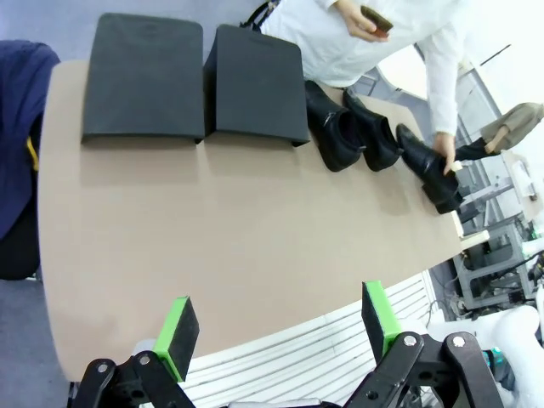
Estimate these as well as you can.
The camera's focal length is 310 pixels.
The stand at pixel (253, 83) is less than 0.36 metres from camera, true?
No
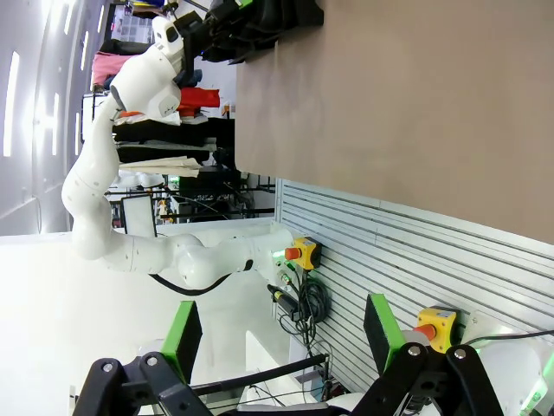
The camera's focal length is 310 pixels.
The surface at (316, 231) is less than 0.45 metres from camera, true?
No
